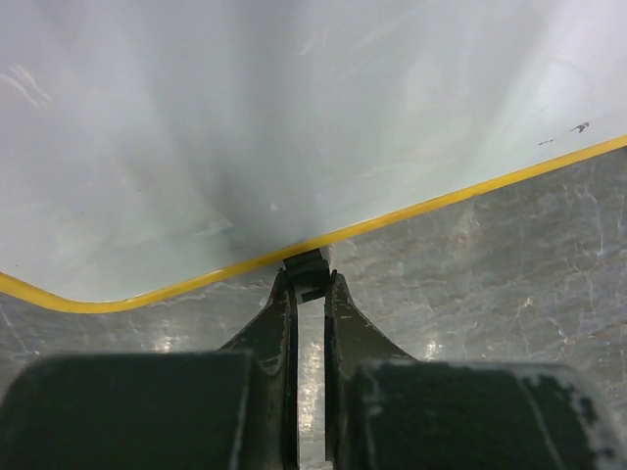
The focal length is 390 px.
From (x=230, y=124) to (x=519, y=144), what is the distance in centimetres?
11.0

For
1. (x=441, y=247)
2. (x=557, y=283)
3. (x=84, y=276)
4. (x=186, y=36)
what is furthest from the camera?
(x=557, y=283)

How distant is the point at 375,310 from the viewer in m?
0.17

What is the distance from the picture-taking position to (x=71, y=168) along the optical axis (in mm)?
127

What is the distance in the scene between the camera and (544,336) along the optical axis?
0.20m

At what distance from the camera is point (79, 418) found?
0.104 feet

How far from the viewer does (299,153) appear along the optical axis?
5.36 inches

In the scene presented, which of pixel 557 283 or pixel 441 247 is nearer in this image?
pixel 441 247

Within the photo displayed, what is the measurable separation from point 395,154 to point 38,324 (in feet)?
0.50

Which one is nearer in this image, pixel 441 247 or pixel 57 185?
pixel 57 185

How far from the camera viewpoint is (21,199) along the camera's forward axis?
12.6 centimetres

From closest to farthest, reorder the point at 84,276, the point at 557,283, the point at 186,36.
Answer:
1. the point at 186,36
2. the point at 84,276
3. the point at 557,283

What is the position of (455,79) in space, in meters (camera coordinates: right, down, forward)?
(0.047, -0.054, 0.132)

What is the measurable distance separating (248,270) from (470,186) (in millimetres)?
96

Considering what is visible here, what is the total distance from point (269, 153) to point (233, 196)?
0.82 inches

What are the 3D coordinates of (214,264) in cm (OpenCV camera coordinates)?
(-4.1, 1.1, 15.0)

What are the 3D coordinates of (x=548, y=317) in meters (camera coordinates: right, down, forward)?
(0.117, 0.042, 0.194)

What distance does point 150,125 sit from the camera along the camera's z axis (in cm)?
12.6

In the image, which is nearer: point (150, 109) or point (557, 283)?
point (150, 109)

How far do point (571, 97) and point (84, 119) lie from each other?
0.559 feet

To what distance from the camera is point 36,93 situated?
0.12 m

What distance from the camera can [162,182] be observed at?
0.440ft

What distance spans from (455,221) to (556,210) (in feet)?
0.16
